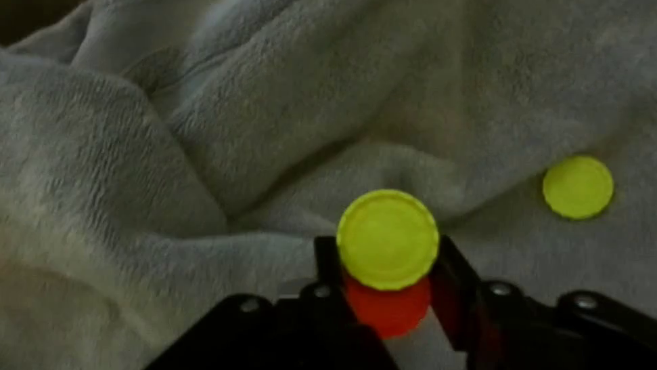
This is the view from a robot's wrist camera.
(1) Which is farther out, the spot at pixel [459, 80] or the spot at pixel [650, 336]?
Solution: spot at pixel [459, 80]
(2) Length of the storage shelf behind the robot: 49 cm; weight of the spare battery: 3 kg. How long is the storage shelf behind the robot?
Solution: 49 cm
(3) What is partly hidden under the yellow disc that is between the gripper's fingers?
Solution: A red disc is partly hidden under the yellow disc.
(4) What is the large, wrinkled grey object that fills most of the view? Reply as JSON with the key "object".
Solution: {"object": "blanket"}
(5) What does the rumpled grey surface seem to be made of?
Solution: It seems to be made of soft, fuzzy fabric.
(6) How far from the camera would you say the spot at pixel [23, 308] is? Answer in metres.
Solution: 0.28
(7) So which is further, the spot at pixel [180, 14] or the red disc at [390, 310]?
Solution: spot at pixel [180, 14]
